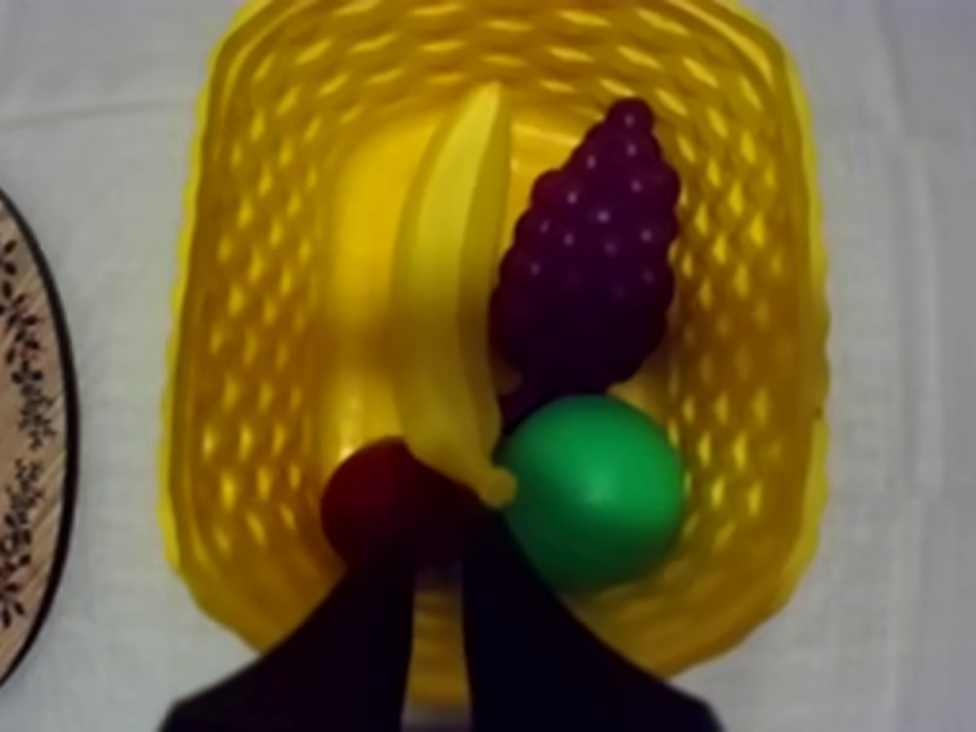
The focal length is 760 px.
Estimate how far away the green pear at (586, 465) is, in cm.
25.1
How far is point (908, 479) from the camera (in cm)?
29.0
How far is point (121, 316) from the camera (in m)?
0.306
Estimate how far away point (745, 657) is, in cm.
28.2
